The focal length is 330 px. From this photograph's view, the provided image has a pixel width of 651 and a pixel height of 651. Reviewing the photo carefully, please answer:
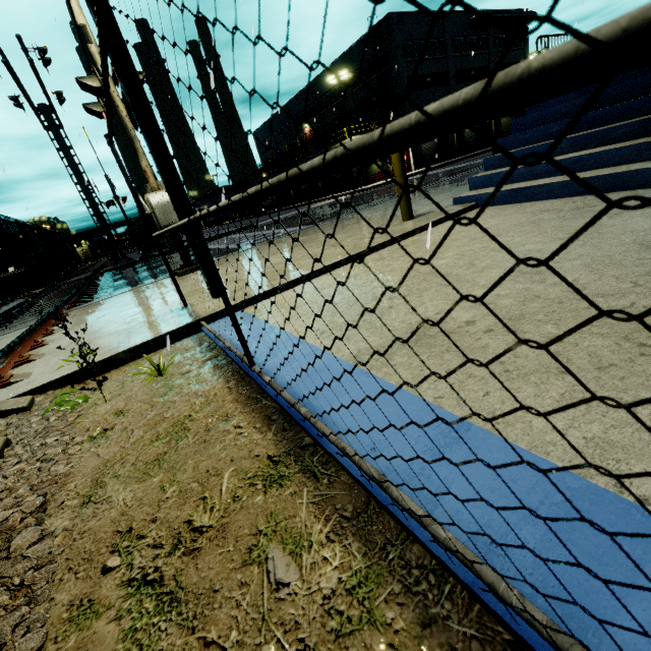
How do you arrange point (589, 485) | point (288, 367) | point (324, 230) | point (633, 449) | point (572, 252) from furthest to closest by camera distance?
point (324, 230) → point (572, 252) → point (288, 367) → point (633, 449) → point (589, 485)

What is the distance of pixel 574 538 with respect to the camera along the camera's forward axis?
870mm

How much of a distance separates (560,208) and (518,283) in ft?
8.49

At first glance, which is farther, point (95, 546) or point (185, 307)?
point (185, 307)

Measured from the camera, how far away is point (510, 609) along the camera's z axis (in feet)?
2.54

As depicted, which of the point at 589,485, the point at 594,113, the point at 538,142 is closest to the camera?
the point at 589,485

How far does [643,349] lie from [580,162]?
15.2ft

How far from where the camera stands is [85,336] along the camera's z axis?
4344 mm

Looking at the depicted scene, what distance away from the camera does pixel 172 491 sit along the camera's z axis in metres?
1.49

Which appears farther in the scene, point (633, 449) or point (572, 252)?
point (572, 252)

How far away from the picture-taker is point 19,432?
7.82ft

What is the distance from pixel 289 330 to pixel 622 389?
2146 millimetres

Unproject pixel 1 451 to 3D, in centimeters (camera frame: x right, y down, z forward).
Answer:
(-211, 82, 212)

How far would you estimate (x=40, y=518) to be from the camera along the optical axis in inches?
61.7

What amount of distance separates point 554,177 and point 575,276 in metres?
3.70

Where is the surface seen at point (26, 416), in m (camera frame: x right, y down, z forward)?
(-2.41, 0.74, 2.63)

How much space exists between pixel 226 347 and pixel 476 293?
2094 millimetres

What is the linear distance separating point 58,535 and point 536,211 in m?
5.50

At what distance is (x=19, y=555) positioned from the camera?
137 cm

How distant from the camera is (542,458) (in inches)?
43.4

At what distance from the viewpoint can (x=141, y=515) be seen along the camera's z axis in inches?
55.7

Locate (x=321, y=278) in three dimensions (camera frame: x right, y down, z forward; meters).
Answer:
(-0.05, -0.61, 4.17)

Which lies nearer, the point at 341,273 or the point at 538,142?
the point at 341,273
